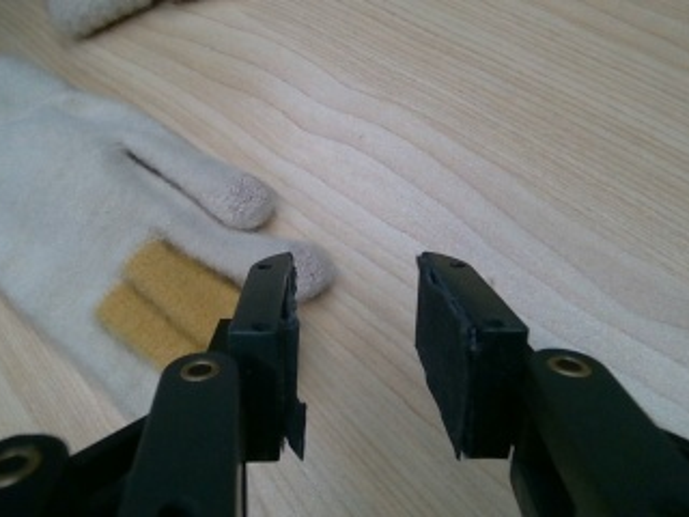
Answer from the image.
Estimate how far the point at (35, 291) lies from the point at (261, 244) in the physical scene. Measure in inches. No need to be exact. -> About 4 inches.
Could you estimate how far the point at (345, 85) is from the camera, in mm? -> About 198 millimetres.
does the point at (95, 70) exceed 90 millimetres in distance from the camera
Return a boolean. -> True
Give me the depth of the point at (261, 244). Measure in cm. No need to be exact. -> About 17 centimetres.
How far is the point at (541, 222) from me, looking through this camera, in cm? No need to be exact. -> About 16 centimetres.
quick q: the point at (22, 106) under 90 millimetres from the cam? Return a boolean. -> False
